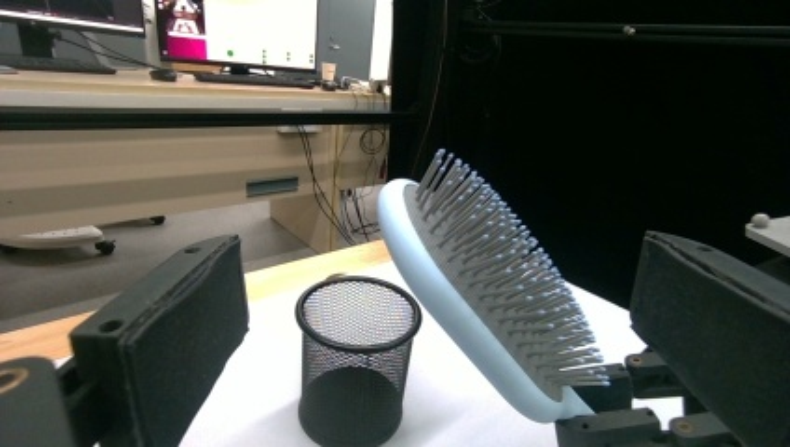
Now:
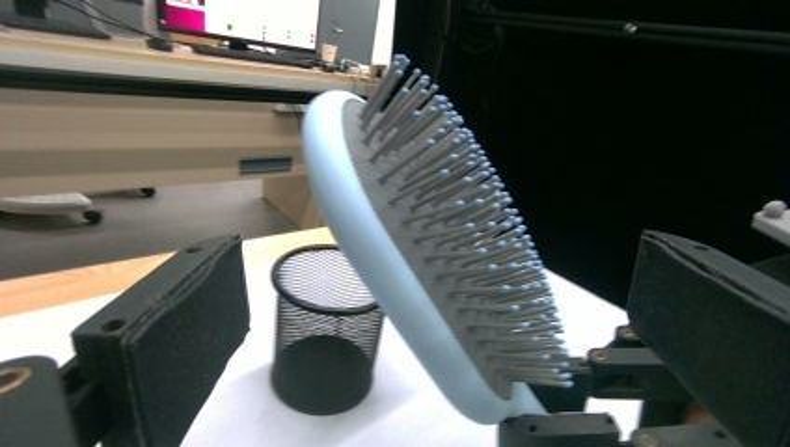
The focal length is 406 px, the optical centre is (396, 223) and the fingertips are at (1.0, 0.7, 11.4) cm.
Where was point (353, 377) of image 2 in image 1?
[383, 408]
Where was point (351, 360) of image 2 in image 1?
[380, 391]
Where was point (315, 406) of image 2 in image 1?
[346, 443]
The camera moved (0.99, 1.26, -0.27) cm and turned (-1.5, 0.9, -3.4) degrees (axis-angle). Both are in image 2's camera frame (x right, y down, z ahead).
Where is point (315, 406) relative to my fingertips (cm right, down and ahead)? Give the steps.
Same point in image 1: (346, 443)
Lens distortion: small
With the camera's turn undone = (346, 443) rotated by (1.5, -0.9, 3.4) degrees = (328, 426)
Shift in y = 426 - 406 = 20 px
Pixels from centre = 426 - 223 = 203 px
Depth = (focal length * move down - pixels from centre * move ahead) / shift = (406 * 1.26 - 203 * (-0.27)) / 20 = (511.56 - (-54.81)) / 20 = 566.37 / 20 = 28.3 cm
Right of the camera = (x - centre x) * depth / focal length = (315 - 396) * 28.3 / 406 = -5.6 cm
Down from the camera = (y - centre y) * depth / focal length = (406 - 223) * 28.3 / 406 = 12.8 cm
From the fingertips = (right, down, depth) - fingertips = (-5.6, 12.8, 28.3) - (1.0, 0.7, 11.4) = (-6.6, 12.1, 16.9) cm
Between the fingers? no
